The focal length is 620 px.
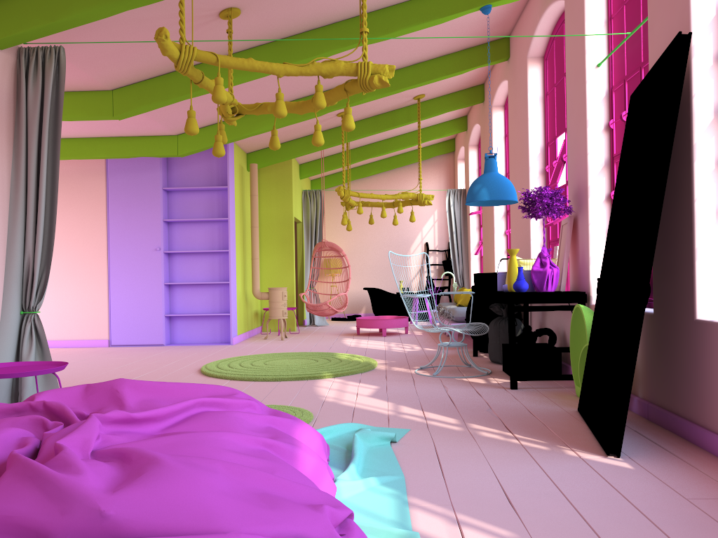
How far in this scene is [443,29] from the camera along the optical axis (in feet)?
24.0

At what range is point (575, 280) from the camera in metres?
5.64

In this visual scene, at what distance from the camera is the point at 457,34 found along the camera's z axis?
7622 mm

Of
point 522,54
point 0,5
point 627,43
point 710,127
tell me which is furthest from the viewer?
point 522,54

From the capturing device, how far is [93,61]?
5636 millimetres

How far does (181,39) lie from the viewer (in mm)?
4126

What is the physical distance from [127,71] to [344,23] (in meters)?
2.18

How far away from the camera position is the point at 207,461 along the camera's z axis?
82.0 inches

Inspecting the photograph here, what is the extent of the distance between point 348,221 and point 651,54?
6.73 meters

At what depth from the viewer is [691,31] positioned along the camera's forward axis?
3.49 meters

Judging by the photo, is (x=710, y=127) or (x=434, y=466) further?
(x=710, y=127)

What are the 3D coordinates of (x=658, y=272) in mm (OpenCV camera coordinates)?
(1900, -21, 3941)

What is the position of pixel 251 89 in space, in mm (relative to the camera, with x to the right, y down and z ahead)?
(-1293, -2248, 7473)

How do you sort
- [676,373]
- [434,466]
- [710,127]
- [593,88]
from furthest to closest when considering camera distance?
[593,88] → [676,373] → [710,127] → [434,466]

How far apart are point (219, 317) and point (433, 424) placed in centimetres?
595

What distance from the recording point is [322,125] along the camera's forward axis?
10.00 meters

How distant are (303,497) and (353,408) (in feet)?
8.14

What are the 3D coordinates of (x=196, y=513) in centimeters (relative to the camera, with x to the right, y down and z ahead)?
(-46, 67, 176)

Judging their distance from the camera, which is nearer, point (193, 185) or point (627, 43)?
point (627, 43)

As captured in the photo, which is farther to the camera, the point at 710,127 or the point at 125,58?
the point at 125,58

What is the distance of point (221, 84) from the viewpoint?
4.11m

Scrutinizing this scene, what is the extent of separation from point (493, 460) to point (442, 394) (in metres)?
1.85

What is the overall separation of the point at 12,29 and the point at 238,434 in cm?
359
